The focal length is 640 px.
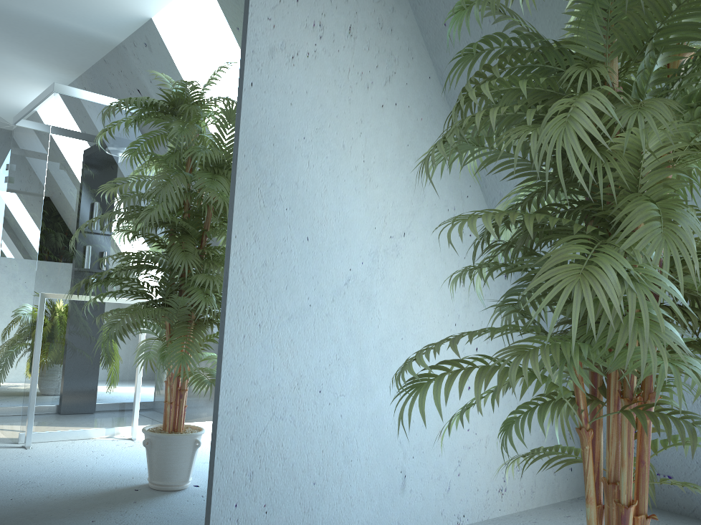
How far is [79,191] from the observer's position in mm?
1684

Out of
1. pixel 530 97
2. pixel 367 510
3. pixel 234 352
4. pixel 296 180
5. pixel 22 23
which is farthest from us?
pixel 367 510

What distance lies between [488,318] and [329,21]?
138 centimetres

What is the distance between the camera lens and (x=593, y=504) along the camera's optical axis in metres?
1.32

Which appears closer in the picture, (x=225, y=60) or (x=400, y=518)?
(x=225, y=60)

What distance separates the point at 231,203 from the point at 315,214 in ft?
1.04

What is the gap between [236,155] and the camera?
198 centimetres

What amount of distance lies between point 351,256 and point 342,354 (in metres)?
0.35

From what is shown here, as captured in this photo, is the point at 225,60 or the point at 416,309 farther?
the point at 416,309

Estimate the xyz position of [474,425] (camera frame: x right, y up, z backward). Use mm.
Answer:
(523, -688, -2676)

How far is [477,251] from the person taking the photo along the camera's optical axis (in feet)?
8.93

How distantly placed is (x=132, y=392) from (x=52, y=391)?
0.21 metres

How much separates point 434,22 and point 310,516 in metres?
1.87

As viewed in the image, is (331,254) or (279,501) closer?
(279,501)

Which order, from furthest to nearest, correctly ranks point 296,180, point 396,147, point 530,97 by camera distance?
1. point 396,147
2. point 296,180
3. point 530,97

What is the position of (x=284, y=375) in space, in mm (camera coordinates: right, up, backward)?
(-216, -369, -2065)

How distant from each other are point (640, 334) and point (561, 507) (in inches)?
91.5

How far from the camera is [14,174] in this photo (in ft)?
5.20

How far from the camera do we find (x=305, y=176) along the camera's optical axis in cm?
215

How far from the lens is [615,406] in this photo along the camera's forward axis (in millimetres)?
1345

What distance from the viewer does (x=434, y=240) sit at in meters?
2.55

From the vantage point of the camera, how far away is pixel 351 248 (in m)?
2.27

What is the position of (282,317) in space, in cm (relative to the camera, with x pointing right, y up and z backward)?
(-22, -18, -207)
